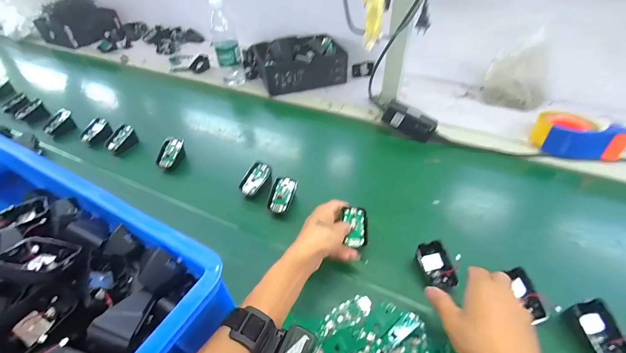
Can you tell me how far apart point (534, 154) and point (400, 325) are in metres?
0.500

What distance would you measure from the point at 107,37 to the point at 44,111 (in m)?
0.502

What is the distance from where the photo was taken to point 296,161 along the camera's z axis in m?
1.375

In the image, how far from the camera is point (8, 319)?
28.6 centimetres

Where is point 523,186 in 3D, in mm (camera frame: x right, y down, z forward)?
(602, 29, 840)

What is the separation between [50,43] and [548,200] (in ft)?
6.358

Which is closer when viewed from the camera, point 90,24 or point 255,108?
point 255,108

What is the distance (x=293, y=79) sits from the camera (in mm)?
819

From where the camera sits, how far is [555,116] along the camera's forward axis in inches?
24.91

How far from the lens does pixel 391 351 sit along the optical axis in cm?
36.6

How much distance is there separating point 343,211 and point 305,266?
0.154 m

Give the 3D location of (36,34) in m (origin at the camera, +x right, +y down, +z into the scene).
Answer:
(-1.216, -0.623, 1.293)

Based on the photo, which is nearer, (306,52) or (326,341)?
(326,341)

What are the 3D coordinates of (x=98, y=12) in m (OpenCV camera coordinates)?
(-0.882, -0.672, 1.209)

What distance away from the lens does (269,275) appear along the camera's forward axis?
0.339m

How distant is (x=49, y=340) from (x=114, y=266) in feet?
0.290

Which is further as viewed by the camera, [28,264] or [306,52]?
[306,52]

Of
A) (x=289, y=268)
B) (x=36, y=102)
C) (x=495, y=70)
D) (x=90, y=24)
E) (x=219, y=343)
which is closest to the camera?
(x=219, y=343)

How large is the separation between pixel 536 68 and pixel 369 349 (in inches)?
28.41

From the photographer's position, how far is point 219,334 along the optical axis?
0.292 meters

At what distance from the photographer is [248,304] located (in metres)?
0.316

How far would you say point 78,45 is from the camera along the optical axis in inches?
46.47

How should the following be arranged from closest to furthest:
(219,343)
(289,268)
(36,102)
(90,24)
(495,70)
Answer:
(219,343), (289,268), (495,70), (36,102), (90,24)
